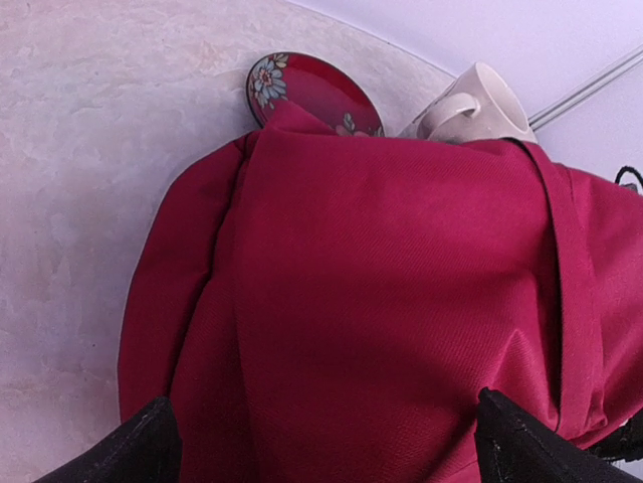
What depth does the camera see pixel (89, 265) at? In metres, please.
0.20 metres.

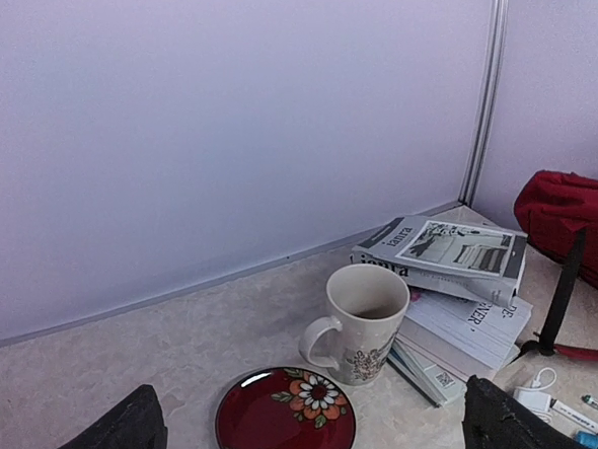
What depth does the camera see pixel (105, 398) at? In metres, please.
0.38 metres.

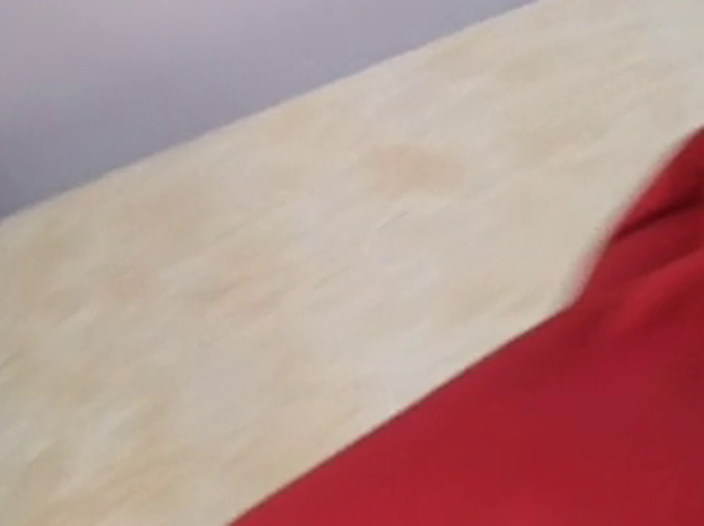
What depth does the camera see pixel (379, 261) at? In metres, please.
0.46 metres.

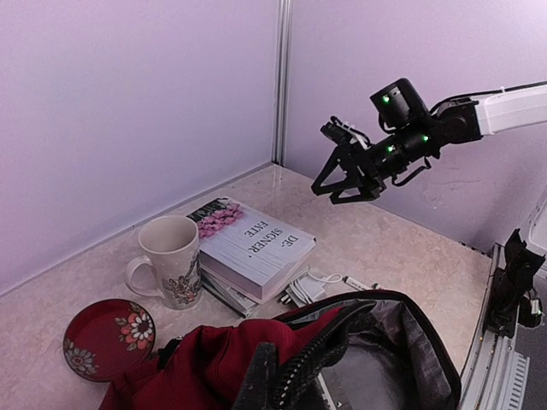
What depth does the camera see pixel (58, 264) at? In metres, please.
0.52 metres.

